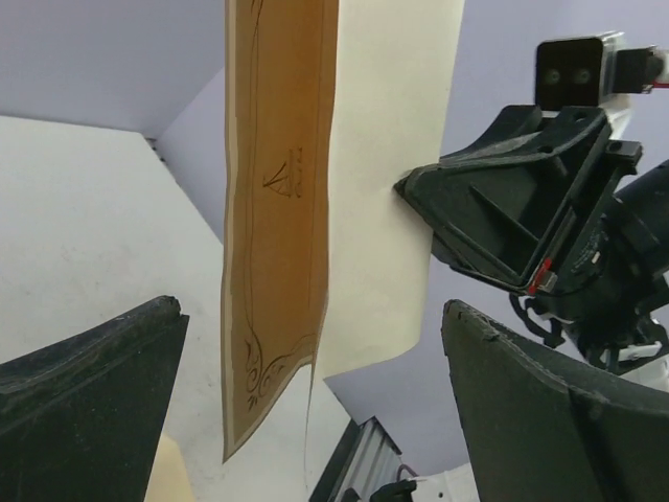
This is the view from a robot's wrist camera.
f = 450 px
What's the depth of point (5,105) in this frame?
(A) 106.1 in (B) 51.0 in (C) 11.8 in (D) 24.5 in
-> (D) 24.5 in
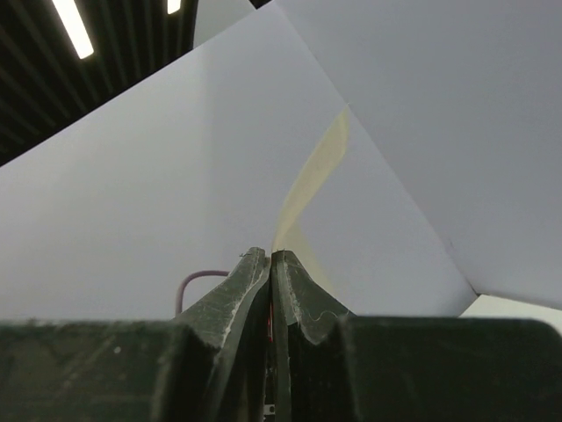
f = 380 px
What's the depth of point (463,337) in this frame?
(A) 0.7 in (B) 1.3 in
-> (B) 1.3 in
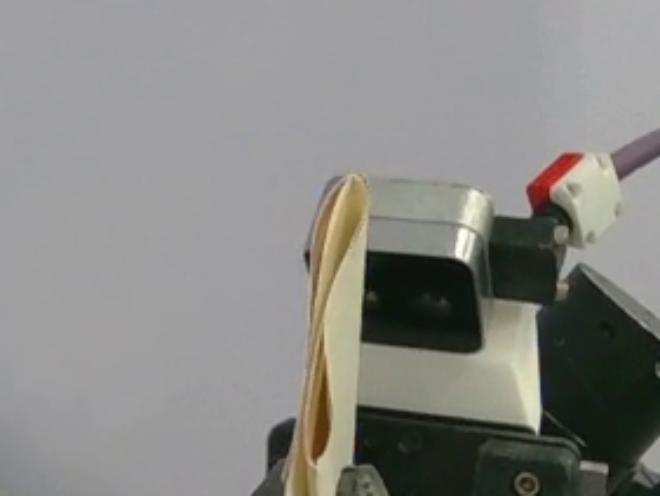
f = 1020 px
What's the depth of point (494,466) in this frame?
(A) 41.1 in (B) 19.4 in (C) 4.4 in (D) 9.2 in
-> (D) 9.2 in
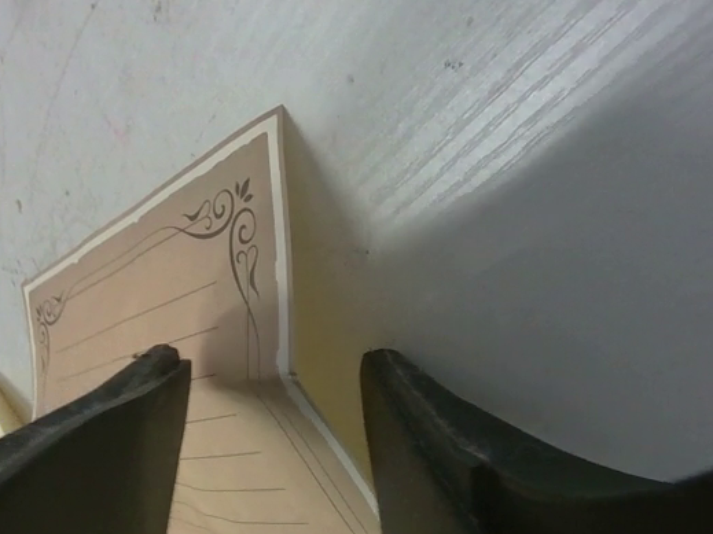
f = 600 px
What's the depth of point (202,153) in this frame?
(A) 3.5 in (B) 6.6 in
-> (B) 6.6 in
